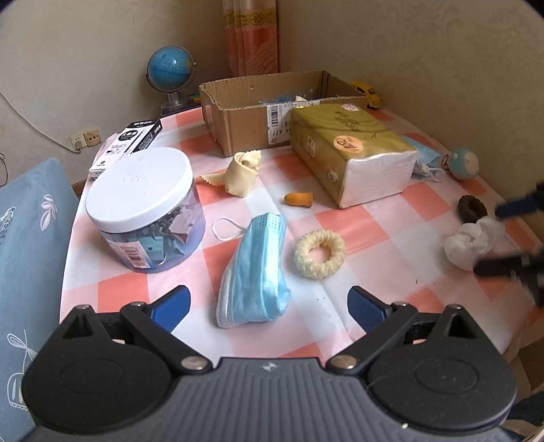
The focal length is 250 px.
> The spot at (268, 73) is how far from the camera? I need it in inches. A rough figure will do.
32
> ok so the open box at (272, 109) and the cream toy at (243, 173), which one is further away from the camera in this shot
open box
> Measure the open box at (272, 109) to the cream toy at (243, 173), straight line. I need it in inches. A rough figure will do.
4
